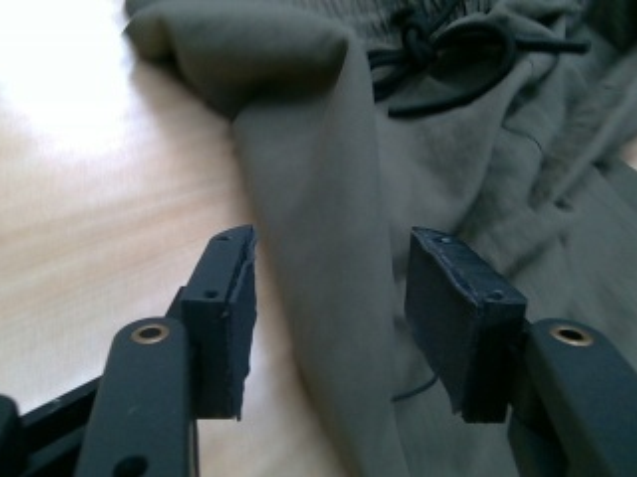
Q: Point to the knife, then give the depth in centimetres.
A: Can't see any knife.
Q: From the camera's viewpoint, is point 178,360 closer in than point 379,426?
A: Yes.
Q: Estimate how far from the lens point 50,428 is. [centimetres] Just the number.
A: 6.2
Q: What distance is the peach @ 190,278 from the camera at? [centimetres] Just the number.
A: Can't see any peach.
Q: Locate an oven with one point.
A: Not in view.
